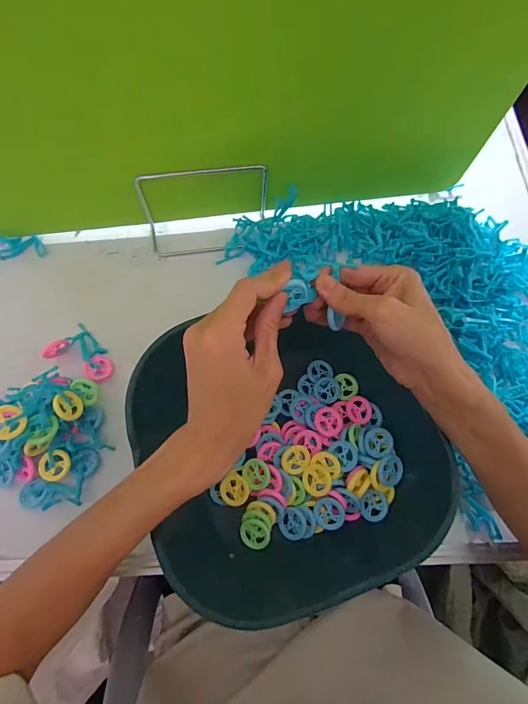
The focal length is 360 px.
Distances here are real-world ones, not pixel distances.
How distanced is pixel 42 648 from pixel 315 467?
0.245m

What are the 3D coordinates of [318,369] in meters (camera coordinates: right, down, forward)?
(0.062, 0.019, 0.409)

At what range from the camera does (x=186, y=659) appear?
40.2cm

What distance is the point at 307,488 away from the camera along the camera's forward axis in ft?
1.157

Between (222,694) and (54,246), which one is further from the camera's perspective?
(54,246)

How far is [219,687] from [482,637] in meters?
0.522

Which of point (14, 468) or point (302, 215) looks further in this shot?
point (302, 215)

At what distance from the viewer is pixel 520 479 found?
0.900 feet

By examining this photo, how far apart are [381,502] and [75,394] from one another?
0.318 meters

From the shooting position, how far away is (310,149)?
1.518ft

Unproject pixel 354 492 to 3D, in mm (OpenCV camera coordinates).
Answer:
(88, 136, 349)

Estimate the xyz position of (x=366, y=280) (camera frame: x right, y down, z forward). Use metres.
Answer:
(0.081, -0.056, 0.283)

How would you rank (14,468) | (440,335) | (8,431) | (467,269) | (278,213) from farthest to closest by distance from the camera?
(278,213) → (467,269) → (14,468) → (8,431) → (440,335)

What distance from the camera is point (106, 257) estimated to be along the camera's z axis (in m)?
0.450

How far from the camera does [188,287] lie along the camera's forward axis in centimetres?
46.5

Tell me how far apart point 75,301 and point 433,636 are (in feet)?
1.602

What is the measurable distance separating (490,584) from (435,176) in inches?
25.14

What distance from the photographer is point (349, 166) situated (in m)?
0.459

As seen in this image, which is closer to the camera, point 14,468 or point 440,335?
point 440,335

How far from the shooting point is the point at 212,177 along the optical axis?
0.466 meters

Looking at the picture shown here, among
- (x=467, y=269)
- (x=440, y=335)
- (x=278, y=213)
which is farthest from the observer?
(x=278, y=213)

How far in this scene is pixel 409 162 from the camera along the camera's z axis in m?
0.436

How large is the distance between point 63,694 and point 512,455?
0.516 metres
